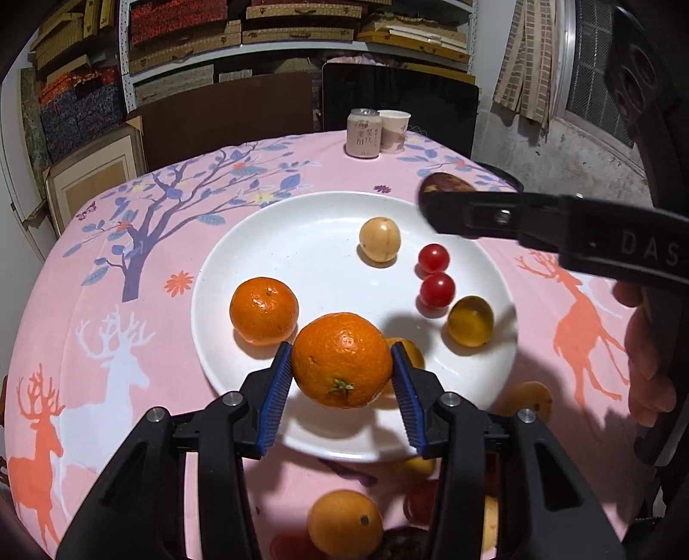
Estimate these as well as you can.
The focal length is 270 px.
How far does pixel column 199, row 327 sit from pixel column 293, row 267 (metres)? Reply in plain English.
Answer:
The actual distance between pixel column 293, row 267 and pixel column 199, row 327 is close to 0.107 metres.
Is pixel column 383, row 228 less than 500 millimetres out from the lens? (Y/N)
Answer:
Y
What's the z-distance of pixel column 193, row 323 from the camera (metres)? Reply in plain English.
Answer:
From where the picture was taken, pixel column 193, row 323 is about 0.158 metres away.
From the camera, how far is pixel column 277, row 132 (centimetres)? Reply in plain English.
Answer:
In this image, the depth of pixel column 277, row 132 is roughly 110.7 centimetres.
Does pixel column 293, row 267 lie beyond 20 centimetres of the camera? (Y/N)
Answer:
Y
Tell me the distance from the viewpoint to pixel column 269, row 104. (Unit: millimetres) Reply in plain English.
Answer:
The camera is separated from pixel column 269, row 104 by 999 millimetres.
